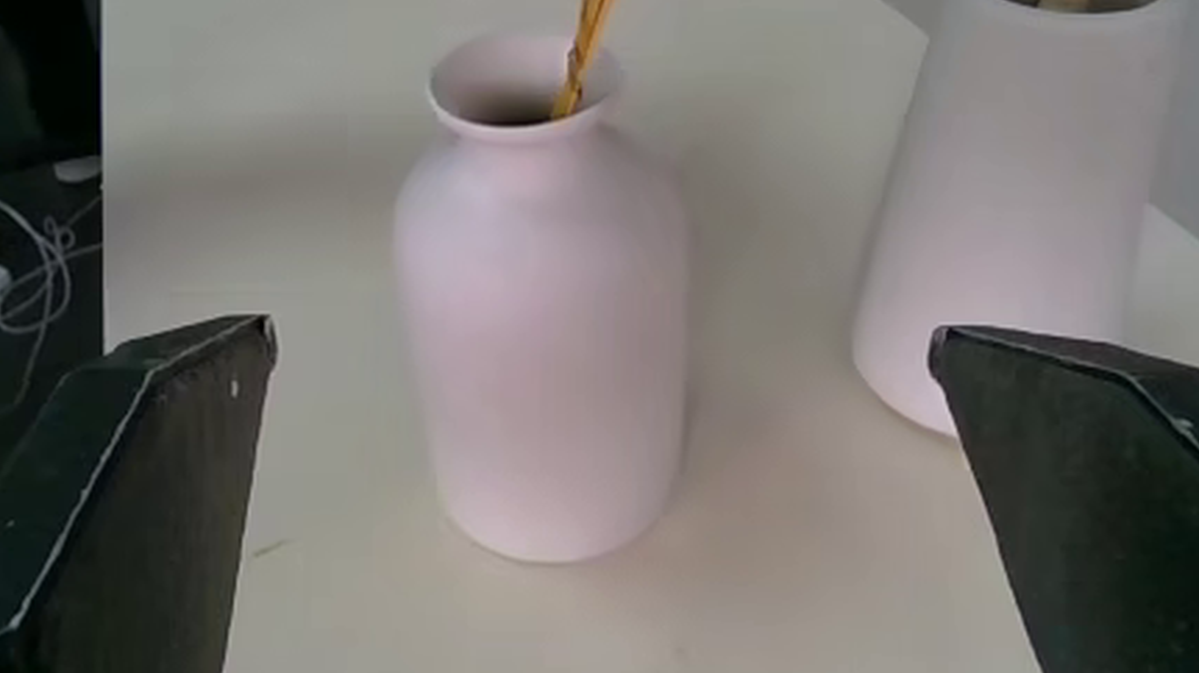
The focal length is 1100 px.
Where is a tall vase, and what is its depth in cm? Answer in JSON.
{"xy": [541, 232], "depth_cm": 24.7}
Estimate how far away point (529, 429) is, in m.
0.273
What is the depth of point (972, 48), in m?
0.274
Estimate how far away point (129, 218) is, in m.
0.454
